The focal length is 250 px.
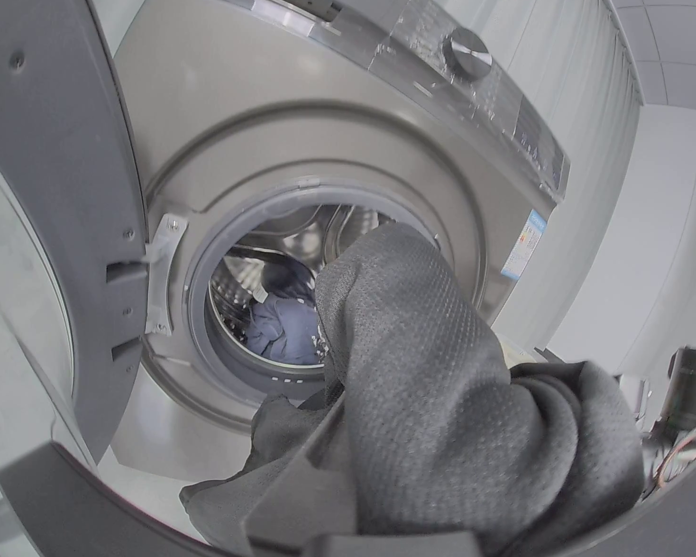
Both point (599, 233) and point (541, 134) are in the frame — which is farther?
point (599, 233)

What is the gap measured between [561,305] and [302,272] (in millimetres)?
2310

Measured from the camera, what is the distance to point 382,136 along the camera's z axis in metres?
0.21

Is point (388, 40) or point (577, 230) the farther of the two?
point (577, 230)

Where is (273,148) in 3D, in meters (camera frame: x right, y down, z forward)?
(-0.068, -0.111, 0.193)

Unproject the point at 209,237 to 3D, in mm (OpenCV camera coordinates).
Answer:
(-126, -34, 208)

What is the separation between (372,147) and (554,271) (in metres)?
1.88

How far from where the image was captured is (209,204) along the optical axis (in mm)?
201

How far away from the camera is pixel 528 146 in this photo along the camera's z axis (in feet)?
0.77

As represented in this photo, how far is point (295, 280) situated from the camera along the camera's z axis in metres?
0.62

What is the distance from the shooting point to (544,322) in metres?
1.69

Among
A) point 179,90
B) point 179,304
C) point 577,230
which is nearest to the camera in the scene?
point 179,90

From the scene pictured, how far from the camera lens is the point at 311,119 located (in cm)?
18.7

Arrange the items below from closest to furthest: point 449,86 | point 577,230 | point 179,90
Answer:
1. point 179,90
2. point 449,86
3. point 577,230

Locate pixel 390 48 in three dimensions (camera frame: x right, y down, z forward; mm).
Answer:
(30, -200, 156)

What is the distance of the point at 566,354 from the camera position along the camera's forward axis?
1.70m

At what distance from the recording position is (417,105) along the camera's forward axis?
0.19 m

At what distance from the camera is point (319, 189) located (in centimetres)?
21.3

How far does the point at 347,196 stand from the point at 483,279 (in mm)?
245

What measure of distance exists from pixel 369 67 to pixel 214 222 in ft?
0.64

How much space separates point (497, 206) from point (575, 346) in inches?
95.29

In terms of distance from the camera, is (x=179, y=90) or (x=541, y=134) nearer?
(x=179, y=90)

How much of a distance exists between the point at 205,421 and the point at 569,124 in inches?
72.55
